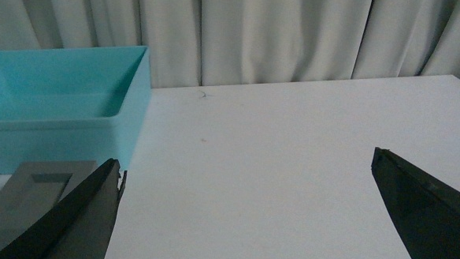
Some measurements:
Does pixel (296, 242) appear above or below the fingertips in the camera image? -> below
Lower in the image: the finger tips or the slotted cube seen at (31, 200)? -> the slotted cube seen at (31, 200)
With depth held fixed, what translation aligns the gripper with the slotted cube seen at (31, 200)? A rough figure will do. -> 199 mm left, 200 mm down
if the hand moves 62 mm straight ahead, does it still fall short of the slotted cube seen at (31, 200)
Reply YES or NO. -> YES
